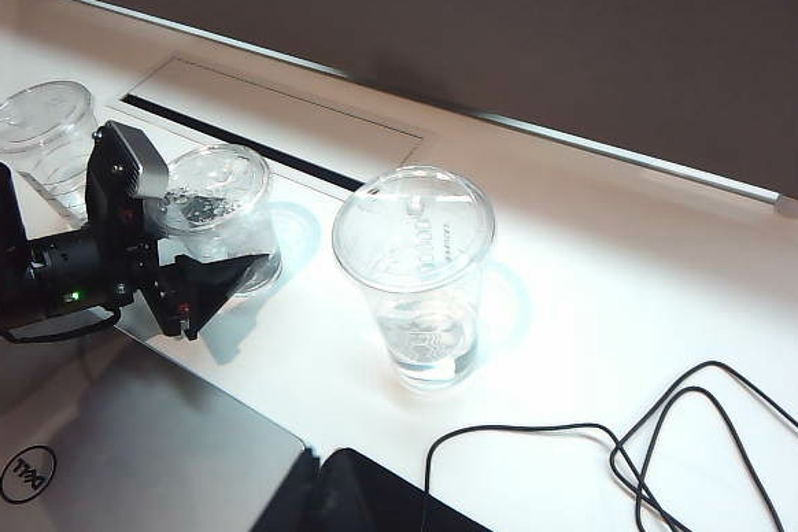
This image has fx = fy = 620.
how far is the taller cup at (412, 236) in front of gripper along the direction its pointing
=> Roughly 0.24m
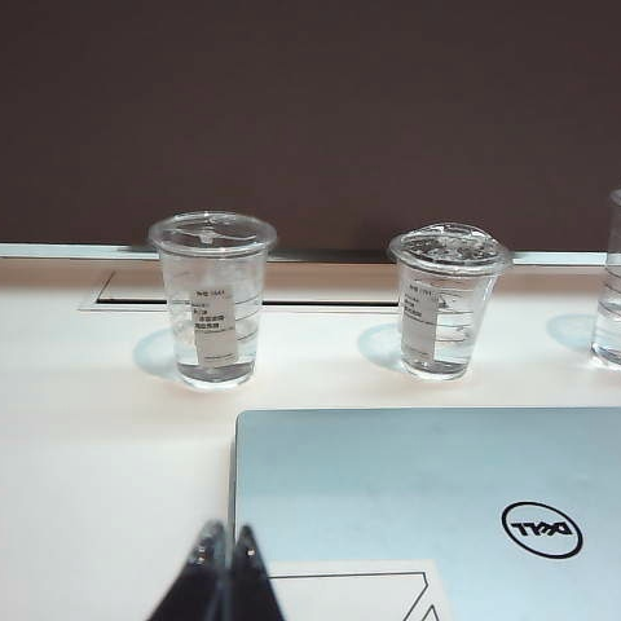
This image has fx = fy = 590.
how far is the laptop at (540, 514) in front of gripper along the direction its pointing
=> Roughly 0.17m
